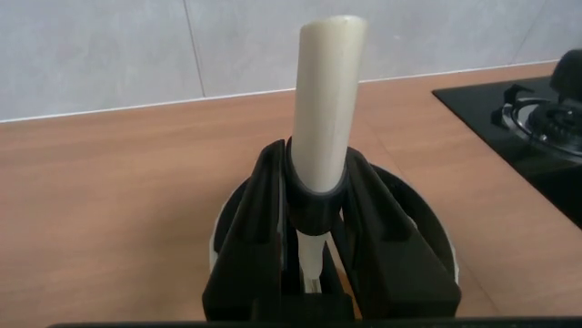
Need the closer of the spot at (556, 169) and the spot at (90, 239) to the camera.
spot at (90, 239)

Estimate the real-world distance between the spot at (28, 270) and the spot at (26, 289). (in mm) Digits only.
27

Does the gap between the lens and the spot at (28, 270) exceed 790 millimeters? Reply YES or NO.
NO

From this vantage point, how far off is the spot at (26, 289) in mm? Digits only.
339

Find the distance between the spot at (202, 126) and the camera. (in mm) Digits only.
591

